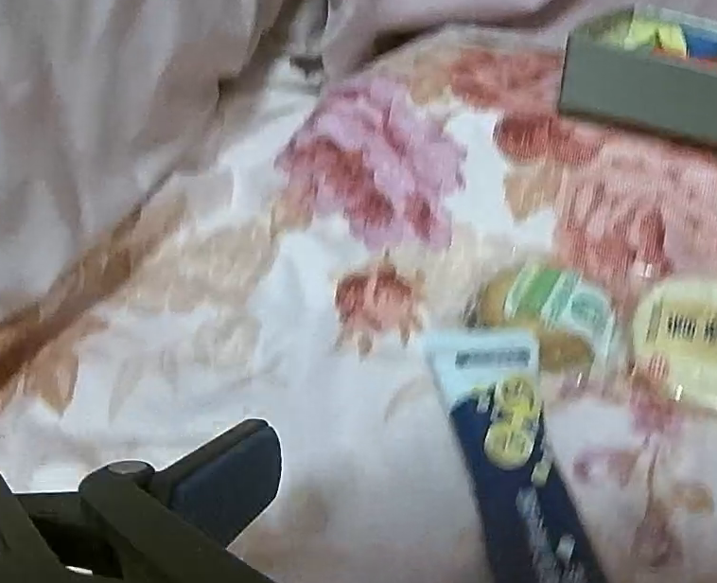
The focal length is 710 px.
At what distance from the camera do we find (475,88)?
36.4 centimetres

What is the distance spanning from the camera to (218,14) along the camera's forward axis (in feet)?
1.203

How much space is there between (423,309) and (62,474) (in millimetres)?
172

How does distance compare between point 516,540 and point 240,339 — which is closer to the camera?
point 516,540

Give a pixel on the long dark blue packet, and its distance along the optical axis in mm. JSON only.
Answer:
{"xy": [519, 455], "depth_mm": 231}

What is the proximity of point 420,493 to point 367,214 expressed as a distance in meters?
0.153

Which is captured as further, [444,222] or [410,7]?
[410,7]

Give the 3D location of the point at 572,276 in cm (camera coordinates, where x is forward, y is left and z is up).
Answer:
(29.9, -9.3, 0.6)

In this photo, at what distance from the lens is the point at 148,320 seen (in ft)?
1.032

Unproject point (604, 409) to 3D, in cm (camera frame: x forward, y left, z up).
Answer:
(27.2, -9.8, -4.9)

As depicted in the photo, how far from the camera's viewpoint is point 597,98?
0.317 meters

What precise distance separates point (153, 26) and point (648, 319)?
0.872 ft

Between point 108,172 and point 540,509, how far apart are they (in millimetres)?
235

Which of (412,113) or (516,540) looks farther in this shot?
(412,113)

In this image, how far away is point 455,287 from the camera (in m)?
0.328

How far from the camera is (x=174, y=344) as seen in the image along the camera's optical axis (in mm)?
306

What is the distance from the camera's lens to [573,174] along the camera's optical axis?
329mm

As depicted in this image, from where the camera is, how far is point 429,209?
355 mm
